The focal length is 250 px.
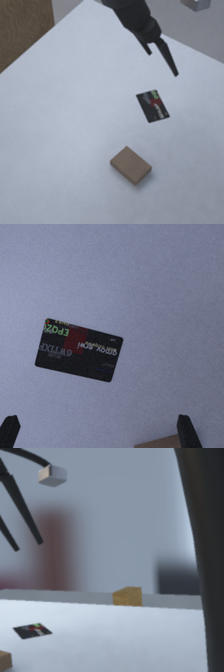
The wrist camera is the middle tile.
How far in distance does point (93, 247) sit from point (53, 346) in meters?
0.111

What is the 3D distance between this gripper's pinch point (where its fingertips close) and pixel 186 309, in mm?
193

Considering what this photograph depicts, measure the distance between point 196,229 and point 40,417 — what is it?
267mm

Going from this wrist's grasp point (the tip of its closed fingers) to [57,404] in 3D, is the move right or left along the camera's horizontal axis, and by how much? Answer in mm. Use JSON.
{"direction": "left", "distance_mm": 54}

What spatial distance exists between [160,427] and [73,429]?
0.347ft

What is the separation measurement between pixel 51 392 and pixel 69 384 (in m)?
0.021

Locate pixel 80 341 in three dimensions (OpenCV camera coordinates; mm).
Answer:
(-33, 7, 269)

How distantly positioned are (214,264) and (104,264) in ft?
0.403

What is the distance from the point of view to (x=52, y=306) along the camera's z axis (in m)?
0.259

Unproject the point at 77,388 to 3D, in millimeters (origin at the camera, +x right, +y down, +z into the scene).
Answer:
(-39, 58, 279)

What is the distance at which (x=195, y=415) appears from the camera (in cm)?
30.5

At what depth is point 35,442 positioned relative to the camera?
11.22 inches

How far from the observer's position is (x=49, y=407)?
0.279 metres

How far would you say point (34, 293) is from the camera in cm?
25.5

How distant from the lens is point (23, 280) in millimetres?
251

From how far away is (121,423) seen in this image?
0.964ft

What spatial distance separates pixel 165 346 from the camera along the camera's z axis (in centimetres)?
28.3

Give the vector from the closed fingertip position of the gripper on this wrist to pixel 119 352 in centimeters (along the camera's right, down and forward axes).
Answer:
(1.5, -2.3, 15.2)

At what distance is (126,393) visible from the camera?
288mm

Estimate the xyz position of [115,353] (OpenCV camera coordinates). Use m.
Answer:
(0.004, 0.019, 0.276)

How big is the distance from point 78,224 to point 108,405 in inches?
7.82
